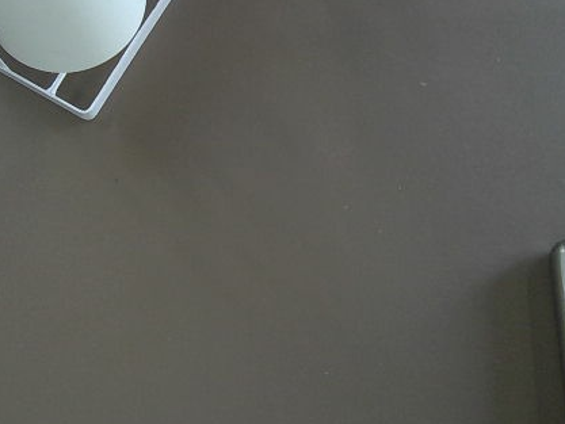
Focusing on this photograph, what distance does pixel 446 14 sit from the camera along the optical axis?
40.5cm

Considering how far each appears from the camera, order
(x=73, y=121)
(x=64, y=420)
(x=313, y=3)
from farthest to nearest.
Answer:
1. (x=313, y=3)
2. (x=73, y=121)
3. (x=64, y=420)

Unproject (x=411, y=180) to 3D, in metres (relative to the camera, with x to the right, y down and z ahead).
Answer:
(0.077, -0.019, 0.387)

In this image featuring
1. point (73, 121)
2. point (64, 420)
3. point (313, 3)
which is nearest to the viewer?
point (64, 420)

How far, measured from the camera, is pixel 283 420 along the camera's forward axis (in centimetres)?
35.8

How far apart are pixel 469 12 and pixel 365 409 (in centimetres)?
25.3

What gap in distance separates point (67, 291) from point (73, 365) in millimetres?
40

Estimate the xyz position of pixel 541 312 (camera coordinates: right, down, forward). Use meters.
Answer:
(0.150, 0.058, 0.384)

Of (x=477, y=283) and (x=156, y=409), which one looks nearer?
(x=156, y=409)

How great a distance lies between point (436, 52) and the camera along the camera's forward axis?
40.1 centimetres

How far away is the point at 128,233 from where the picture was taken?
362 millimetres

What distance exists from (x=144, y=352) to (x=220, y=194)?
3.92 inches

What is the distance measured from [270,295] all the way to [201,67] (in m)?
0.145

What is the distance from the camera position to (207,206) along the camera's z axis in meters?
0.370

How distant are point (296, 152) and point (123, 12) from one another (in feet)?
0.470

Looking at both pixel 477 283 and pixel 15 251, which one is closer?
pixel 15 251

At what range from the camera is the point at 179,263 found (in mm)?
363

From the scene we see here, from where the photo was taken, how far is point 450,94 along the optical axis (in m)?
0.398

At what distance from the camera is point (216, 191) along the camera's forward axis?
37.2 centimetres

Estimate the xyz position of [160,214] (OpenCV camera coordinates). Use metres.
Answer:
(-0.071, 0.002, 0.366)

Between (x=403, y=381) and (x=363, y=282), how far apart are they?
0.192 ft

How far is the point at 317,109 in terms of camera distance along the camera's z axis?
0.386m
